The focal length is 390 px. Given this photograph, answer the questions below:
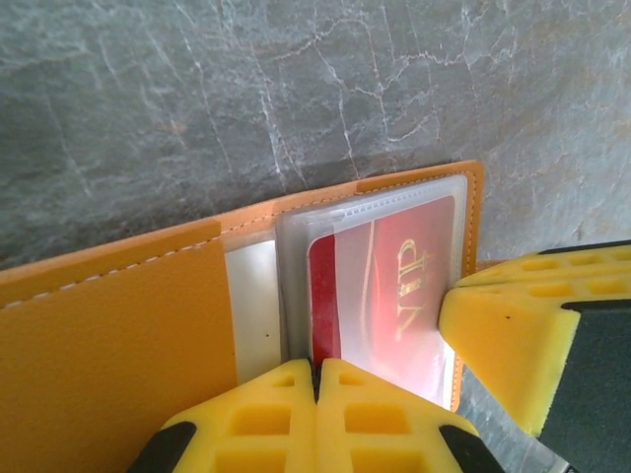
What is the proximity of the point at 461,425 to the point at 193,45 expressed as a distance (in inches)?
3.11

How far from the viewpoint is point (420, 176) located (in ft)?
0.383

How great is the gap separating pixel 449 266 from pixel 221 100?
0.087 m

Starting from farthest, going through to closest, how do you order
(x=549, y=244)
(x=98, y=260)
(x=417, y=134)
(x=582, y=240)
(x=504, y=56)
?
(x=582, y=240) → (x=549, y=244) → (x=504, y=56) → (x=417, y=134) → (x=98, y=260)

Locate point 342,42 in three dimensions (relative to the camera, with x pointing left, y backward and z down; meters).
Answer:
(-0.007, -0.089, -0.045)

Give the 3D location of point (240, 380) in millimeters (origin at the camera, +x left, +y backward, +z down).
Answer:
(15, -81, 30)

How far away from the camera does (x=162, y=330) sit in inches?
2.65

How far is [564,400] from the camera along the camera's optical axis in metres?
0.092

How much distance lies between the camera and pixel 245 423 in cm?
7.2

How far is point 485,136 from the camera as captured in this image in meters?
0.140

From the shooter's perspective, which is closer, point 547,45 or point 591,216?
point 547,45

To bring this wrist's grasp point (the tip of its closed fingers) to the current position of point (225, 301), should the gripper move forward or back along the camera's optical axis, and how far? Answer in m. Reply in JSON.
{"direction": "back", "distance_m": 0.018}

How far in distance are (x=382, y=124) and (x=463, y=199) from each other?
4.1 cm

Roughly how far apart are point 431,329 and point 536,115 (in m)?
0.108

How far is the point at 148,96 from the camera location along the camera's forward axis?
6.5 centimetres

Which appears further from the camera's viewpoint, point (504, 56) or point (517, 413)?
point (504, 56)

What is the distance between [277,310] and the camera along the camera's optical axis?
0.086 meters

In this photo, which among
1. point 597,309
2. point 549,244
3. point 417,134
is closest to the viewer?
point 597,309

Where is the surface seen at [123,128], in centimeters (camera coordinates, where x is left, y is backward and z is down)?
(3.1, -6.4, -1.8)

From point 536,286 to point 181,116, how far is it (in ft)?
0.325

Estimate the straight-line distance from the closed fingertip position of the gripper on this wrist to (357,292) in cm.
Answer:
2.4

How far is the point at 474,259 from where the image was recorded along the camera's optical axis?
0.480 feet

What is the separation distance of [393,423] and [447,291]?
0.064 m

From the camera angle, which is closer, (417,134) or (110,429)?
(110,429)

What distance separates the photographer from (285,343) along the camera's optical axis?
8.9 cm

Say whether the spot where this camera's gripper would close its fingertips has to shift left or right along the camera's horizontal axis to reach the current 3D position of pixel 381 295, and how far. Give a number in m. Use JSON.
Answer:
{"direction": "right", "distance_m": 0.017}

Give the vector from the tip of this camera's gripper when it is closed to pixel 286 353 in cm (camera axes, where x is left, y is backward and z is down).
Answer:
(0.7, 0.4, -0.8)
